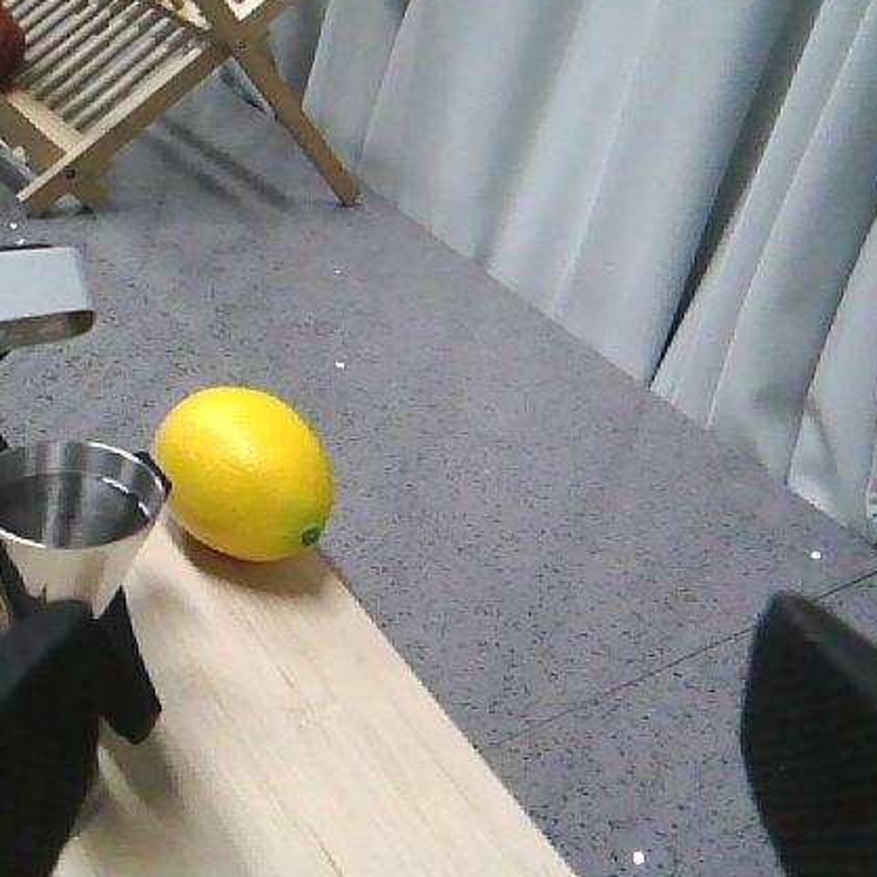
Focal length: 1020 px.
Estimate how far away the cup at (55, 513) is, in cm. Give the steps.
Actual size ≈ 3.7 cm
Edges: (21, 577), (94, 443)
Size in the image = √((94 − 21)² + (577 − 443)²) = 153 px
Depth = focal length × actual size / size in the image = 1020 × 3.7 / 153 = 24.7 cm
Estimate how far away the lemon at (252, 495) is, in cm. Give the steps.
Actual size ≈ 7.5 cm
Edges: (221, 387), (271, 558)
Size in the image = √((271 − 221)² + (558 − 387)²) = 178 px
Depth = focal length × actual size / size in the image = 1020 × 7.5 / 178 = 43.0 cm
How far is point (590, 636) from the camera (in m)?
0.480
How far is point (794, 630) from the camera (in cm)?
10.7
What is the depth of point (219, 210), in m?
0.813
